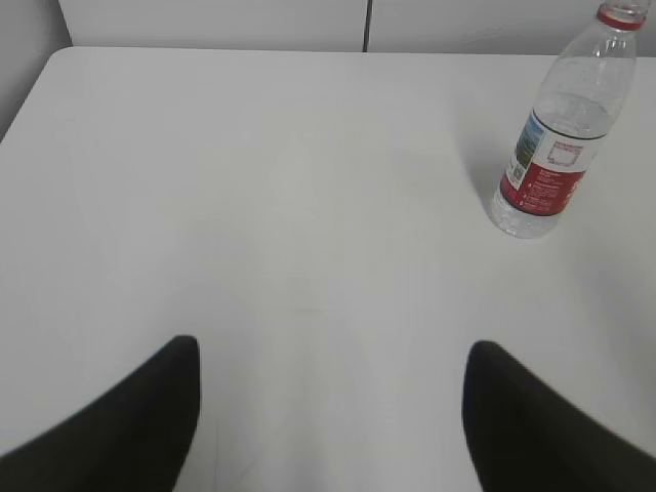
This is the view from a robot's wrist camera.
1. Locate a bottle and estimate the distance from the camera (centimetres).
x=552, y=129, 39 cm
